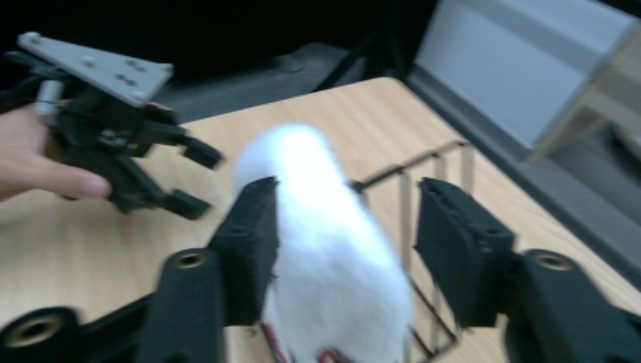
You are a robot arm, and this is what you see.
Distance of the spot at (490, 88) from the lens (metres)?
1.406 m.

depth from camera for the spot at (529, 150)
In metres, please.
1.363 m.

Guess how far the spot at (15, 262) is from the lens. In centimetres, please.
31.7 cm.

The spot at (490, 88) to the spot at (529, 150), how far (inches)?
12.2 in.

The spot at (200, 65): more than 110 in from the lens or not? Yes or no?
No.

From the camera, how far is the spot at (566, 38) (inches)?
43.8 in.

